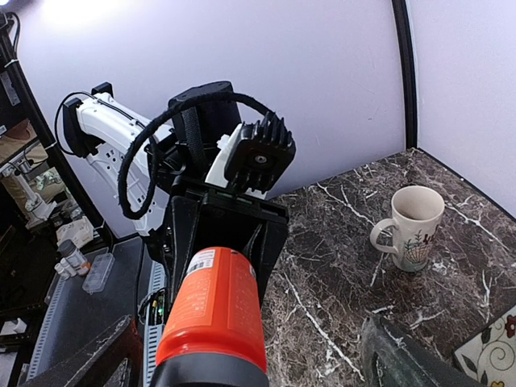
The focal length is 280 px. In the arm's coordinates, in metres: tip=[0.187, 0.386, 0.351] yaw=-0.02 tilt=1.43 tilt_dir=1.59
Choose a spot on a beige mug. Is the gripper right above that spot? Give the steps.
Beige mug: at (418, 205)
Going straight down, the gripper lands at: (261, 351)
Error right in the picture ≈ 0.241 m
Error up in the picture ≈ 0.293 m
Picture right, in the arm's axes = (cos(yaw), sin(yaw)) = (cos(-0.02), sin(-0.02)) = (1.000, -0.020)
Picture up, in the arm's axes = (-sin(yaw), cos(yaw)) = (0.020, 1.000)
Move = error right × picture right + error up × picture up = 0.241 × (1.000, -0.020) + 0.293 × (0.020, 1.000) = (0.247, 0.288) m
New position = tip + move = (0.187, 0.386) + (0.247, 0.288) = (0.434, 0.674) m
Distance to move = √(0.247² + 0.288²) = 0.379 m
Lined up (within 0.02 m)? 0.379 ≥ 0.02, so no
